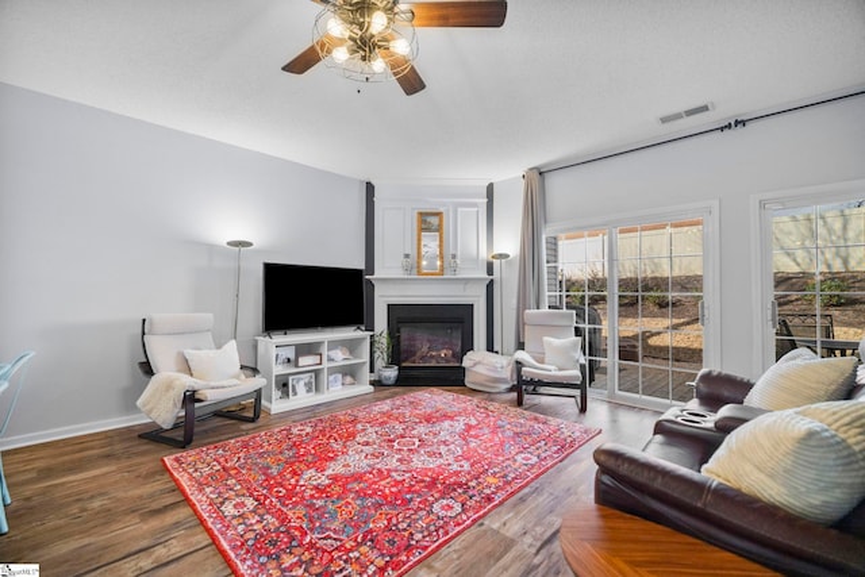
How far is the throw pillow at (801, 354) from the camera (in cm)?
206.7
